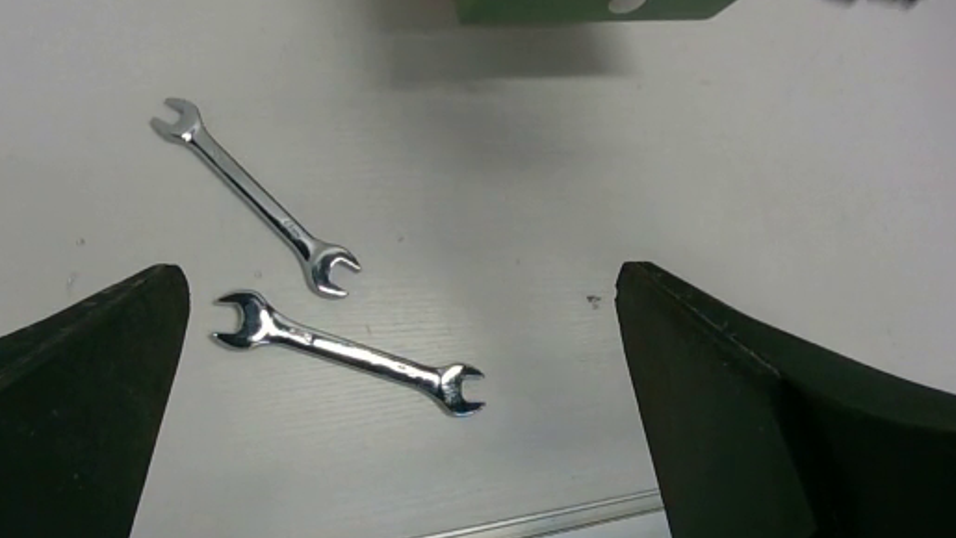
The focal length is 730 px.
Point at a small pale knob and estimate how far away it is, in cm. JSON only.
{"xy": [622, 0], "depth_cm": 42.1}
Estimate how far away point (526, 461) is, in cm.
40.9
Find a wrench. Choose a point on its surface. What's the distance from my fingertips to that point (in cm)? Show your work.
Where the fingertips would meet: pixel (399, 277), depth ≈ 14.9 cm
Wrench: pixel (318, 256), depth ≈ 41.0 cm
Ahead = object depth − fingertip depth = 41.0 − 14.9 = 26.1 cm
Right of the fingertips ≈ -5.6 cm
Down from the fingertips ≈ 1.7 cm
Straight-line distance = √(ahead² + right² + down²) = √(26.1² + (-5.6)² + 1.7²) = 26.7 cm
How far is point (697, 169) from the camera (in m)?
0.51
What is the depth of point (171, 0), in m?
0.44
